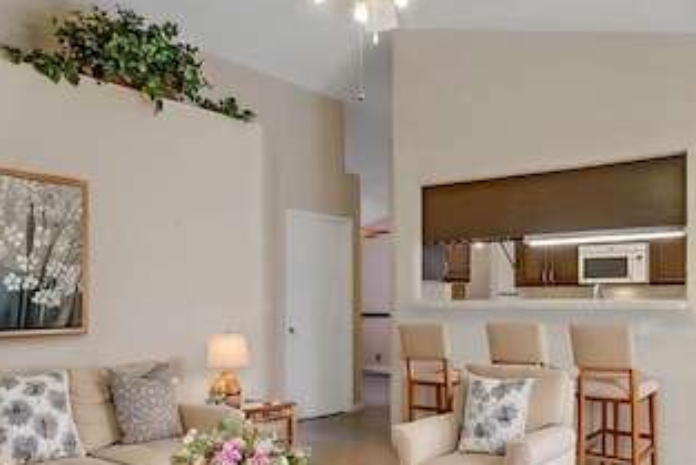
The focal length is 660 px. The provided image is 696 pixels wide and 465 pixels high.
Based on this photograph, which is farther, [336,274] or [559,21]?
[336,274]

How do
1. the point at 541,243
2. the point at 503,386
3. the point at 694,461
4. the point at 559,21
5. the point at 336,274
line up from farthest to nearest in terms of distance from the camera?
the point at 336,274, the point at 541,243, the point at 559,21, the point at 694,461, the point at 503,386

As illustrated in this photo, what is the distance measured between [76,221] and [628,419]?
3.90 metres

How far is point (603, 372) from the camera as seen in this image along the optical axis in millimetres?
4010

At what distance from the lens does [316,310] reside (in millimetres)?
7104

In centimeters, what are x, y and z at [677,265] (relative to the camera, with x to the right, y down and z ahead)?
(273, 27, 513)

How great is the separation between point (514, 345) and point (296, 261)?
10.1 feet

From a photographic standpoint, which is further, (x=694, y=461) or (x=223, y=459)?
(x=694, y=461)

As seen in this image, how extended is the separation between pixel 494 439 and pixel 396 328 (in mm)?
2192

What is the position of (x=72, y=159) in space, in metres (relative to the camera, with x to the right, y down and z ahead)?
(-1.62, -0.41, 4.51)

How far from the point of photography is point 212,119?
525cm

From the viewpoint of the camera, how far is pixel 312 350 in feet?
23.0

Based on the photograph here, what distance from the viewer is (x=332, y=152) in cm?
739

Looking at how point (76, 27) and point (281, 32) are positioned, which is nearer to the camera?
point (76, 27)

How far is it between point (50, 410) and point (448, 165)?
339 centimetres

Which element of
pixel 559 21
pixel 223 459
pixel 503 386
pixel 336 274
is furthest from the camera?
pixel 336 274

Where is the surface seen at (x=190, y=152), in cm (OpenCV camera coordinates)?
(-106, -53, 508)

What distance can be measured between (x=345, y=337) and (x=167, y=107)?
131 inches

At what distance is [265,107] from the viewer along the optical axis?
22.2 feet

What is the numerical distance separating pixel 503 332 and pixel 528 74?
206 centimetres

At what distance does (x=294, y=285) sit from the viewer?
6908mm

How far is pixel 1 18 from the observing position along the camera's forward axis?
5111 millimetres

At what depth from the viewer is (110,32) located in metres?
4.79
